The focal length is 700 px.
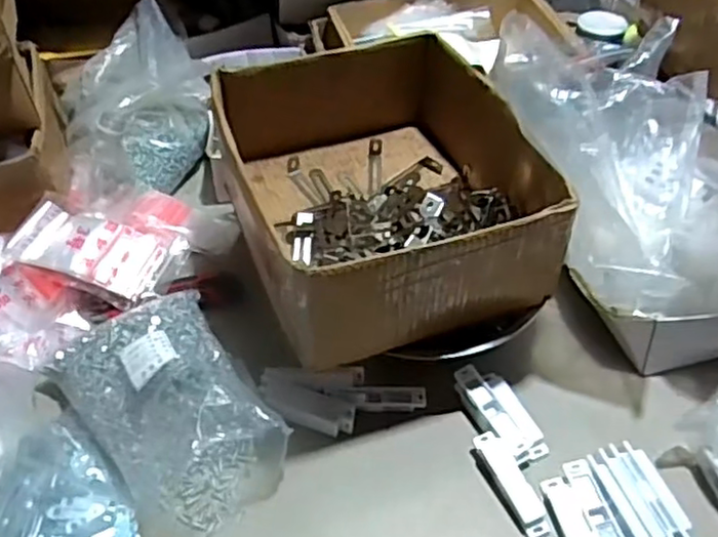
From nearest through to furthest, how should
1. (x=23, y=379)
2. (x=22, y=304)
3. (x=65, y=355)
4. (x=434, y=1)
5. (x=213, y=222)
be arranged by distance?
(x=23, y=379) < (x=65, y=355) < (x=22, y=304) < (x=213, y=222) < (x=434, y=1)

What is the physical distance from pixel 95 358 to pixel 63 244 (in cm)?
16.5

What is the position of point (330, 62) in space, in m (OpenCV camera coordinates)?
(-0.029, -0.214, 0.722)

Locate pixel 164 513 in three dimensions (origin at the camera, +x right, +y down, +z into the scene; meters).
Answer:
(-0.160, 0.202, 0.574)

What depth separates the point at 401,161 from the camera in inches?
30.55

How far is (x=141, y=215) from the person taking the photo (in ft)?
2.580

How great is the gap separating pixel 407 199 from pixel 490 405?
207 mm

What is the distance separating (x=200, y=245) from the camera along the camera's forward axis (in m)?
0.796

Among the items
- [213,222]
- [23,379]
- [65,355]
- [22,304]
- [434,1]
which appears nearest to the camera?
[23,379]

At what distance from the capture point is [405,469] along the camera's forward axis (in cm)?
59.7

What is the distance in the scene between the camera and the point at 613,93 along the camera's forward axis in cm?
72.2

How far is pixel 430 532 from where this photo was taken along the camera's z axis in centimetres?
56.0

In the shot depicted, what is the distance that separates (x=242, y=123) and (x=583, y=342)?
0.408 meters

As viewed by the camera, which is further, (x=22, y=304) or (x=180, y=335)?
(x=22, y=304)

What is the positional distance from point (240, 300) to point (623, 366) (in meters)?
0.396

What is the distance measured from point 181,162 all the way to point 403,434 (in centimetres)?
44.3

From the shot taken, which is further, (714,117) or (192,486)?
(714,117)

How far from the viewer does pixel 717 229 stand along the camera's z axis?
63.9 cm

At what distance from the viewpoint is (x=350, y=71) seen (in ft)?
2.419

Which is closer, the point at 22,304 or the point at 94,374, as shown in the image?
the point at 94,374

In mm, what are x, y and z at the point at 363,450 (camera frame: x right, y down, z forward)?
(4, 160, 613)

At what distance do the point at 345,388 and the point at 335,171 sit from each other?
25.1 centimetres

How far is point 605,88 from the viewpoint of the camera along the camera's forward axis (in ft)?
2.363
